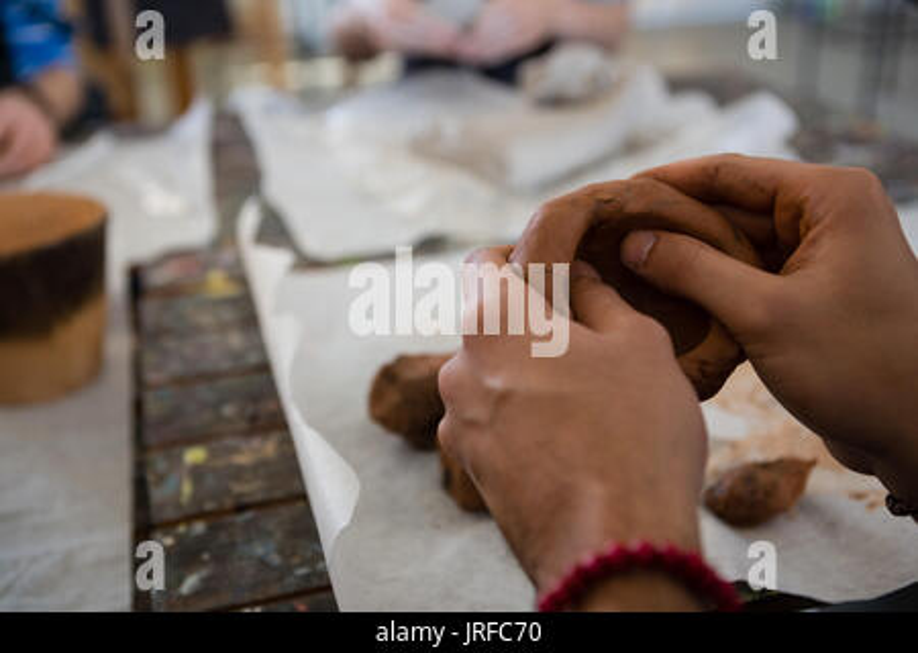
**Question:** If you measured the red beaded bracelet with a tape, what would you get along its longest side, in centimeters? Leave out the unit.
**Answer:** 6.3

